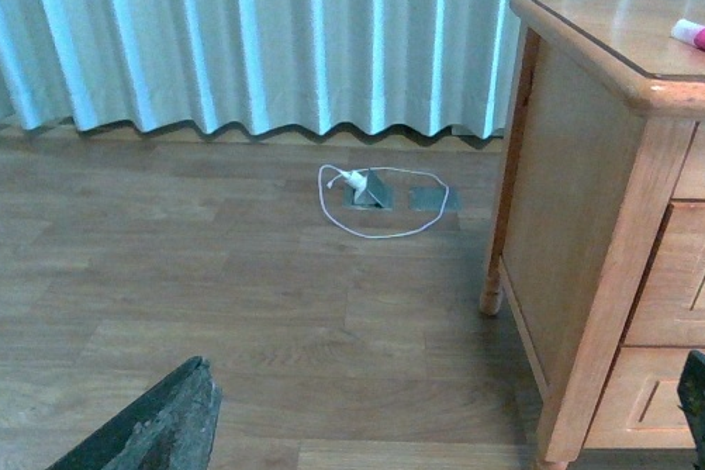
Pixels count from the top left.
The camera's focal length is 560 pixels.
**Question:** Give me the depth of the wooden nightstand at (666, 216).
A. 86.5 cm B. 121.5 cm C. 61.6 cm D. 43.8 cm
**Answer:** D

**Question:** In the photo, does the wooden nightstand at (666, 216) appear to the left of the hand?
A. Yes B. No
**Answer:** B

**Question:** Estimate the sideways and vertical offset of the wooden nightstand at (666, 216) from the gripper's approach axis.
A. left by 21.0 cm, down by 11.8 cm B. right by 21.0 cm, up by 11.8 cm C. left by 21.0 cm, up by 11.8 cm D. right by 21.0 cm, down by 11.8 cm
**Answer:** D

